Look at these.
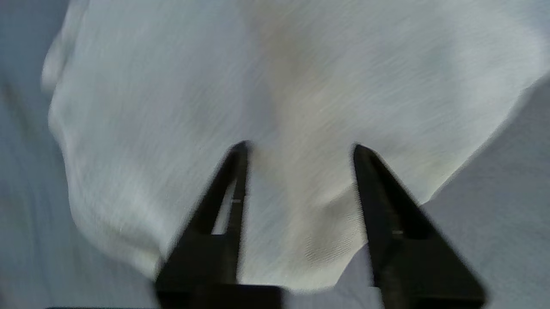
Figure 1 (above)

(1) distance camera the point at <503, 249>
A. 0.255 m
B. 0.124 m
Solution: A. 0.255 m
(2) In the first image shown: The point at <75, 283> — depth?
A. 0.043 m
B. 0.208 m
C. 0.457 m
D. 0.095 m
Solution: B. 0.208 m
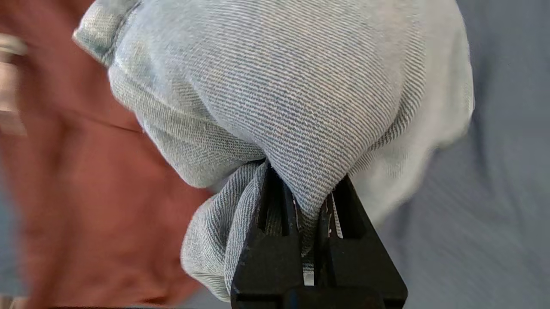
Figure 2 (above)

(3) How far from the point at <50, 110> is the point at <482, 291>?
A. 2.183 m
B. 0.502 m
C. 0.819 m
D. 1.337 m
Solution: B. 0.502 m
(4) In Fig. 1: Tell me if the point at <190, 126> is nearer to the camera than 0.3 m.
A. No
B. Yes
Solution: B. Yes
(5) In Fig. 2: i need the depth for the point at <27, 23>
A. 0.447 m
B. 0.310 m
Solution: B. 0.310 m
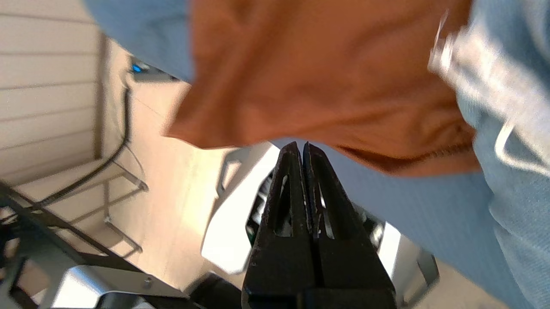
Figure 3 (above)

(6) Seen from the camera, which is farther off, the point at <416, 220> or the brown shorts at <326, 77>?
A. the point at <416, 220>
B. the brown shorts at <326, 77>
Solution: A. the point at <416, 220>
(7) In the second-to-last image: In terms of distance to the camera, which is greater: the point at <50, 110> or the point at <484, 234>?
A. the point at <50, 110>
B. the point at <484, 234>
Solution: A. the point at <50, 110>
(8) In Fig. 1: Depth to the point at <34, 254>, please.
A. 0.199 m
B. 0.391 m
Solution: A. 0.199 m
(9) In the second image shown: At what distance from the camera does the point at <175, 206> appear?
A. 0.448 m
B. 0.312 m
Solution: B. 0.312 m
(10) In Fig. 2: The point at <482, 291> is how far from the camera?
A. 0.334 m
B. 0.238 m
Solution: B. 0.238 m
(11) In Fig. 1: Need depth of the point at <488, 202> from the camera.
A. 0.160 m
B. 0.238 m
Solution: B. 0.238 m
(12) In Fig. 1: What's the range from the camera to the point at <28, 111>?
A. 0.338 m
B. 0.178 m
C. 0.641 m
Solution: B. 0.178 m
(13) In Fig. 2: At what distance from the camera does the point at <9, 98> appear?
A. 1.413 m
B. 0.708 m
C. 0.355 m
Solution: C. 0.355 m
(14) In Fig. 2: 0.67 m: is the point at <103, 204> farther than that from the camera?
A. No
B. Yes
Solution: A. No
